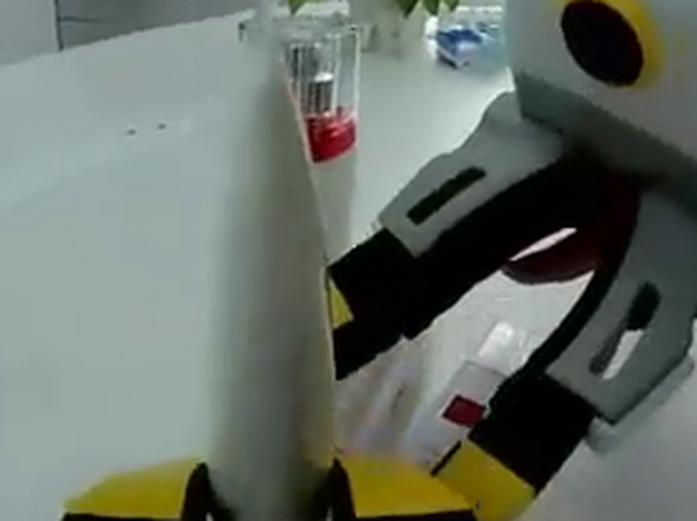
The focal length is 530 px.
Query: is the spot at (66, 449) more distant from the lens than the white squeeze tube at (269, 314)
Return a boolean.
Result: True
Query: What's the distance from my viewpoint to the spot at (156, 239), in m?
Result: ~0.348 metres.
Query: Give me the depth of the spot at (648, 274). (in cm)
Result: ~12.1 centimetres.
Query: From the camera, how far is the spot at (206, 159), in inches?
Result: ~18.4 inches.
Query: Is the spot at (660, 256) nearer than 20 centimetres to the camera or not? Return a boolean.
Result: True
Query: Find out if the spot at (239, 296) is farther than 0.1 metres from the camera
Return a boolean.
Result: False
